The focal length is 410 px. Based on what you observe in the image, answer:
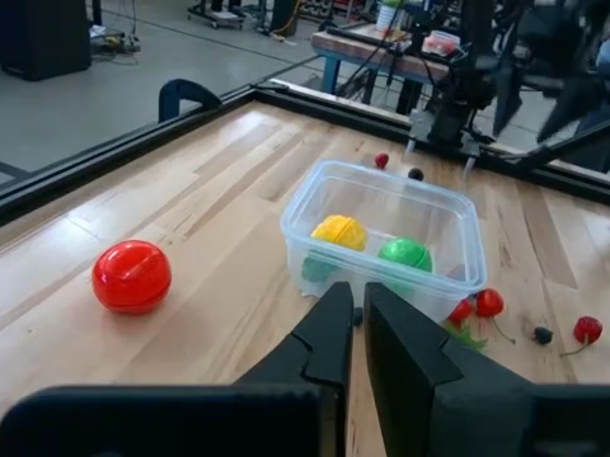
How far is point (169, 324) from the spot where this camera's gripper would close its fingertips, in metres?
0.238

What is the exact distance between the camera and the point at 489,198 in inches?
23.40

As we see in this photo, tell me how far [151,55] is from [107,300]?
433.9 centimetres

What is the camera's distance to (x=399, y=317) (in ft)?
0.268

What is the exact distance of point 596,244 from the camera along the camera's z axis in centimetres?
52.9

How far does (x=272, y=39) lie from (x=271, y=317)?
514.3cm

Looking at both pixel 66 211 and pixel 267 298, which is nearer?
pixel 267 298

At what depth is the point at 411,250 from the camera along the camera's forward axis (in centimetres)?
37.0

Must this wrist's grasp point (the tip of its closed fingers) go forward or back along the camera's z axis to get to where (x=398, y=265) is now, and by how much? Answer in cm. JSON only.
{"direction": "forward", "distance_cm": 19.9}

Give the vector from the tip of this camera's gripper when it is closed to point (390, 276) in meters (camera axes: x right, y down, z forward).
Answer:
(0.050, 0.016, 0.203)

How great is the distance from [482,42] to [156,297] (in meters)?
0.554

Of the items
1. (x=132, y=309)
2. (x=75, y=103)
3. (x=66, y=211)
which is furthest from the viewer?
(x=75, y=103)

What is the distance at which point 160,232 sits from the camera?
400mm

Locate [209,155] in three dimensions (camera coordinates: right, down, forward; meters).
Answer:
(-0.127, -0.098, 0.559)

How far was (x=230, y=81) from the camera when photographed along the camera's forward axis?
12.383 feet

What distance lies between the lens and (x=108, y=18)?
14.744ft

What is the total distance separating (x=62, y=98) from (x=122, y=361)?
10.663 ft

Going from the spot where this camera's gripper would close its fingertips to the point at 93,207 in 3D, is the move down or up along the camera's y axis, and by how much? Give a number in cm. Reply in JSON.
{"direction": "up", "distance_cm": 4.1}

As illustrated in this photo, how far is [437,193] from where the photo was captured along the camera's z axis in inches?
16.53

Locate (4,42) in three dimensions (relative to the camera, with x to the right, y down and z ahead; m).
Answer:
(-2.156, -1.339, 3.065)

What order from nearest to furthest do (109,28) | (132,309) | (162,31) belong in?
(132,309), (109,28), (162,31)

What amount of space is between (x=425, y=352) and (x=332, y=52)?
1.623 metres

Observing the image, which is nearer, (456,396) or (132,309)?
(456,396)

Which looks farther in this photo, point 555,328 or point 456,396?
point 555,328

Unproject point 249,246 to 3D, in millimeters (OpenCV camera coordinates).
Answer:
(-53, 18, 406)

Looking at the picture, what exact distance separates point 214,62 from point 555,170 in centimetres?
401.4

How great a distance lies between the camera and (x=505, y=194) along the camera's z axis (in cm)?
61.7
